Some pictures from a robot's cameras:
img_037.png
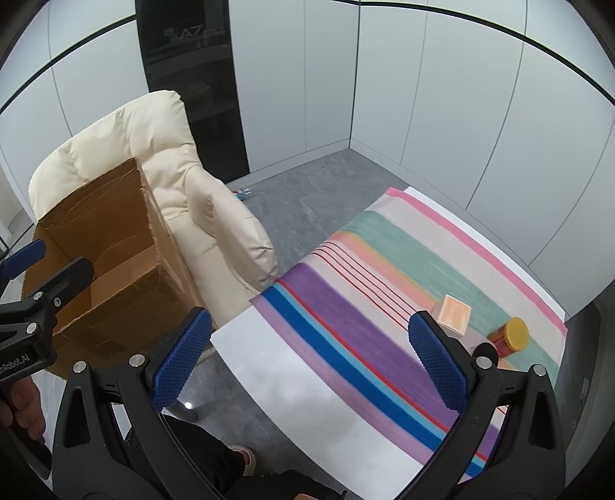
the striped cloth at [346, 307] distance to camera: 341 millimeters
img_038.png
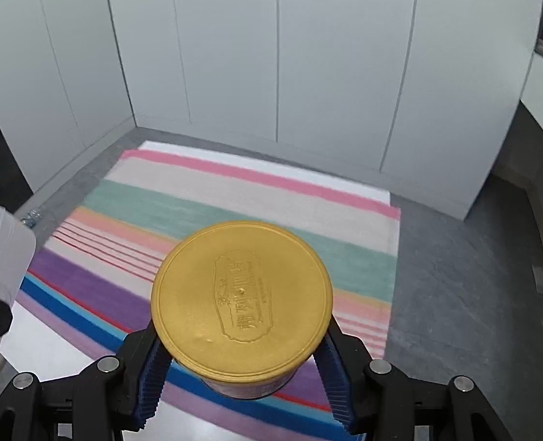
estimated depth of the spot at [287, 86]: 1092 millimeters
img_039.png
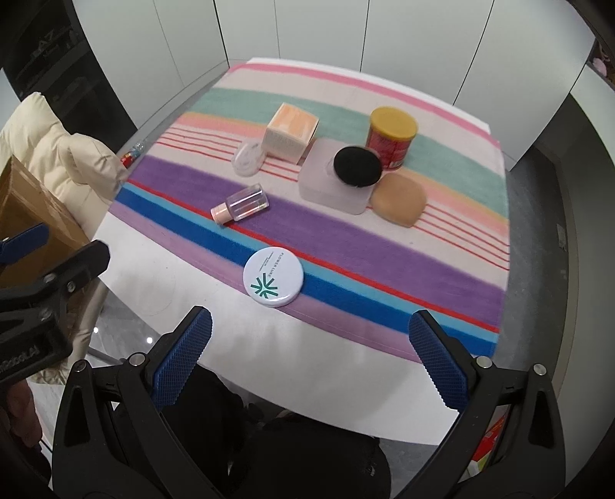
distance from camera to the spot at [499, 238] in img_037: 907 millimeters
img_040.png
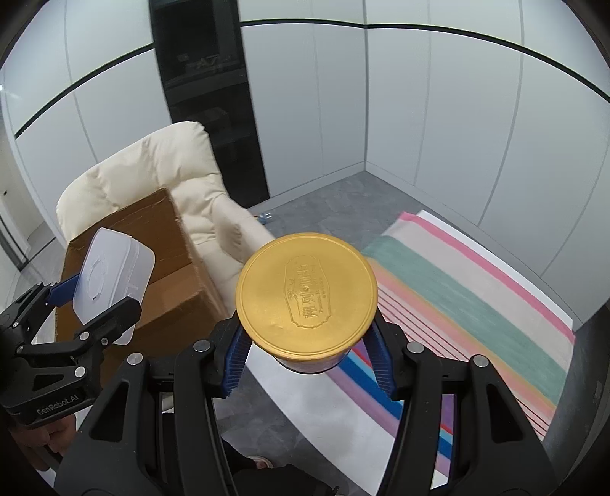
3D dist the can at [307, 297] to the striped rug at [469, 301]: 427 millimeters
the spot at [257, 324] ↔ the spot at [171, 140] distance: 623 millimeters
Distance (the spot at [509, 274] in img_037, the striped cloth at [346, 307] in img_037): 371 millimeters
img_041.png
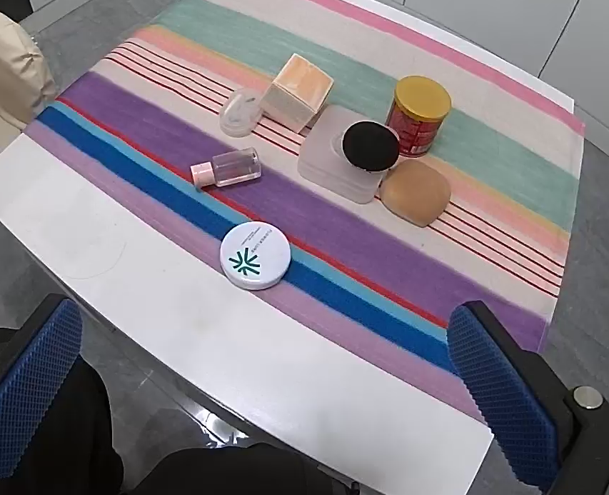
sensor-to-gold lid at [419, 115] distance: 377 millimeters
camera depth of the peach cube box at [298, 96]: 386 millimeters
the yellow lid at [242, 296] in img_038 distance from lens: 86 millimeters
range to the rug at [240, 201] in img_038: 502 millimeters
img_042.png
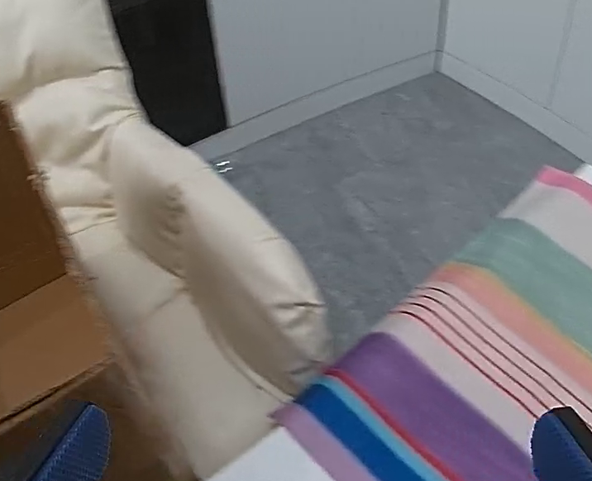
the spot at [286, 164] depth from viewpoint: 1264 millimeters
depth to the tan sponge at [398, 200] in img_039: 241 millimeters
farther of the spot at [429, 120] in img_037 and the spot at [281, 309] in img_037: the spot at [429, 120] in img_037
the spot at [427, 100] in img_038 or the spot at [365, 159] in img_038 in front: the spot at [427, 100] in img_038
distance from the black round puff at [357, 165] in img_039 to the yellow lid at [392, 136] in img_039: 52 millimeters
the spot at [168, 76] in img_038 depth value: 1264 millimeters
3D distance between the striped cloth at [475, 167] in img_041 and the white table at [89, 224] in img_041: 384 millimeters
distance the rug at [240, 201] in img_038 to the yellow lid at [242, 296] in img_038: 421 millimeters
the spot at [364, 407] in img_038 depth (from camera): 63 millimeters
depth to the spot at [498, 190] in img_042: 1159 millimeters
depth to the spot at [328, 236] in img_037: 1036 millimeters
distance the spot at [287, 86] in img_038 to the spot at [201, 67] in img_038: 396 millimeters
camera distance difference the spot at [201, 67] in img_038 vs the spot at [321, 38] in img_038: 264 millimeters
